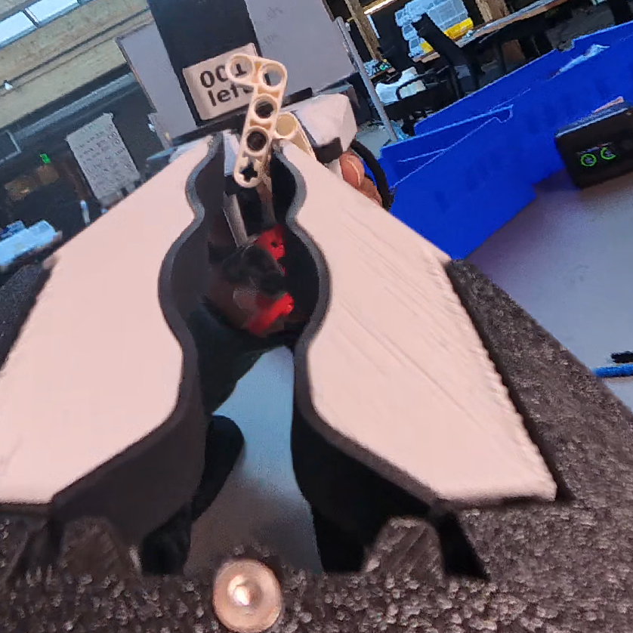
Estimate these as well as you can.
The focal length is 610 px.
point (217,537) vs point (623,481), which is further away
point (217,537)
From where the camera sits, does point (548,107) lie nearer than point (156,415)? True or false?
false
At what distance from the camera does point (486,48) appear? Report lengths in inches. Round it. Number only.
143
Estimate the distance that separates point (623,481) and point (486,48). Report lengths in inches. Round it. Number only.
160
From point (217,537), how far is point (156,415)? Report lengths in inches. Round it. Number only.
13
